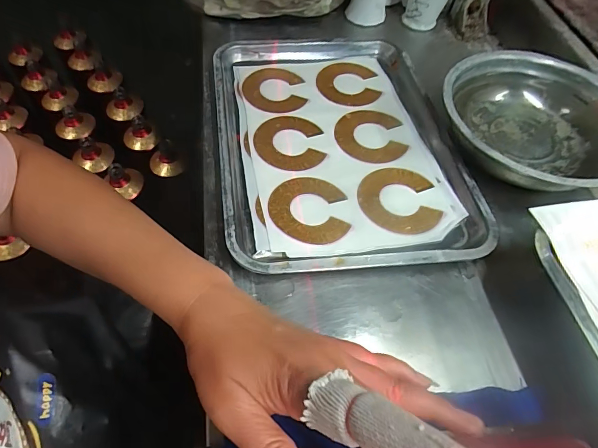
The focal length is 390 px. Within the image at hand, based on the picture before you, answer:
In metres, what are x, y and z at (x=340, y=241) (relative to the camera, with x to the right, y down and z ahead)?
(0.037, 0.017, 0.377)

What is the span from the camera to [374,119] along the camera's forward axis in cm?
48.7

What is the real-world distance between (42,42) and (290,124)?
2.679 feet

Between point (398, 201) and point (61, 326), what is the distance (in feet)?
1.279

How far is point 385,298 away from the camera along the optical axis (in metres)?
0.358

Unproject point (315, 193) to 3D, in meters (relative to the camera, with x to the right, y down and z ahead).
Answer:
(0.014, -0.032, 0.411)

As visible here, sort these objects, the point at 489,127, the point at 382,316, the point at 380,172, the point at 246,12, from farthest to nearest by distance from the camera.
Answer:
the point at 246,12 → the point at 489,127 → the point at 380,172 → the point at 382,316

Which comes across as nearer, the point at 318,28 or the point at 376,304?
the point at 376,304

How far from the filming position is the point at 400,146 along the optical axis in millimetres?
466

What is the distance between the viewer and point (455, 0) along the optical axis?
0.618 m

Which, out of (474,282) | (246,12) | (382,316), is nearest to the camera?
(382,316)

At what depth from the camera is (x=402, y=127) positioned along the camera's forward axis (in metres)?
0.483

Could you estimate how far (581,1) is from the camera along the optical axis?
656 millimetres

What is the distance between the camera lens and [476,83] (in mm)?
503

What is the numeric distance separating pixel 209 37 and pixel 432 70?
0.345m

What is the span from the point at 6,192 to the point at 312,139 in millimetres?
310

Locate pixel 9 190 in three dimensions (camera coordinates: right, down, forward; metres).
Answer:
(-0.220, -0.026, 0.265)

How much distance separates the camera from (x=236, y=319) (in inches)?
8.73

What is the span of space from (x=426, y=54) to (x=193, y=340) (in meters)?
0.585

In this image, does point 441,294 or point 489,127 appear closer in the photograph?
point 441,294

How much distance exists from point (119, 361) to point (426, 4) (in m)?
0.630

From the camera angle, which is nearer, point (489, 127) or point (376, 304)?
point (376, 304)

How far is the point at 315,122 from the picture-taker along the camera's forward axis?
1.539 ft
